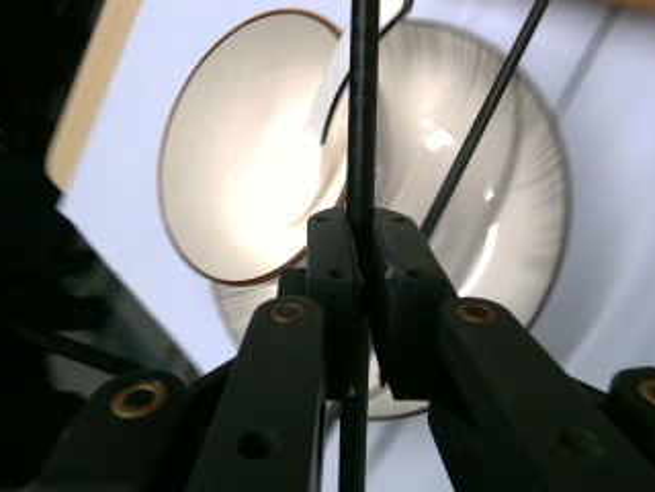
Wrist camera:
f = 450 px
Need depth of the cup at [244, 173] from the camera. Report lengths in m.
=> 0.229 m
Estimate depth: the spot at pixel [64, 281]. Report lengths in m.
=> 1.207 m
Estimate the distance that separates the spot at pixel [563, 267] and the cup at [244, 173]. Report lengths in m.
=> 0.155 m
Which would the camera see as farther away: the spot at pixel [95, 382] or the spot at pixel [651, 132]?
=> the spot at pixel [95, 382]
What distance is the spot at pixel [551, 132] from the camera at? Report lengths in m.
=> 0.160 m
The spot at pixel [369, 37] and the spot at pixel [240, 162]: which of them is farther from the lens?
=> the spot at pixel [240, 162]
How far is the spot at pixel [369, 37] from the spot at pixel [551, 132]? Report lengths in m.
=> 0.100 m
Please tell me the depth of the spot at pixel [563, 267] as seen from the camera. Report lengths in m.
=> 0.181 m
